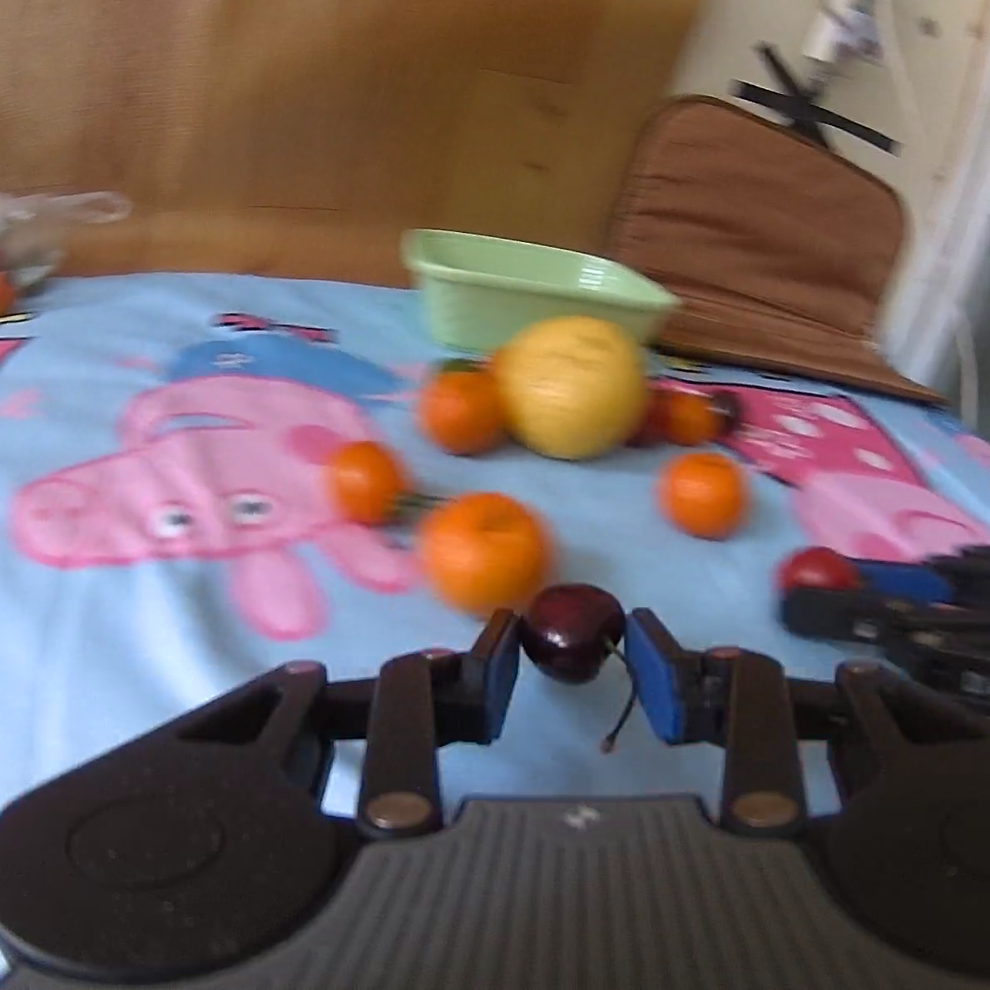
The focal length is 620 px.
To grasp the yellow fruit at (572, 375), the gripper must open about 6 centimetres.
